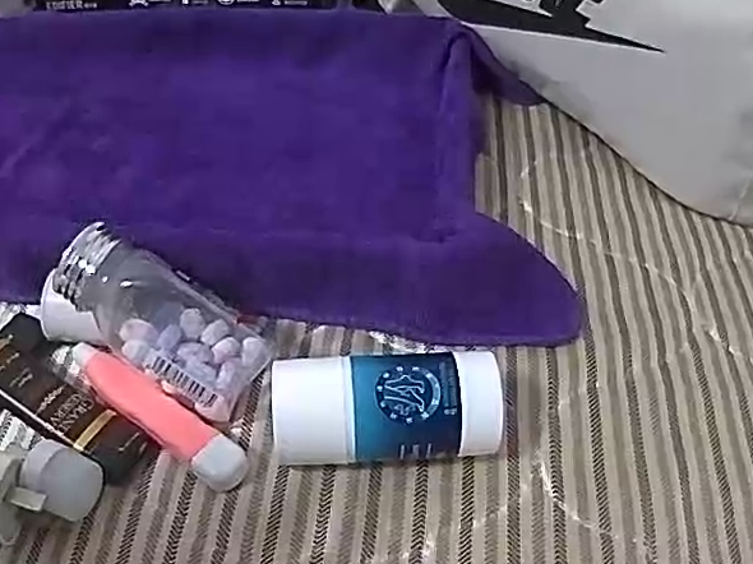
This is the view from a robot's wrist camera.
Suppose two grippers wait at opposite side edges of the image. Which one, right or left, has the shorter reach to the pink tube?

Left.

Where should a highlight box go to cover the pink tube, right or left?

Left.

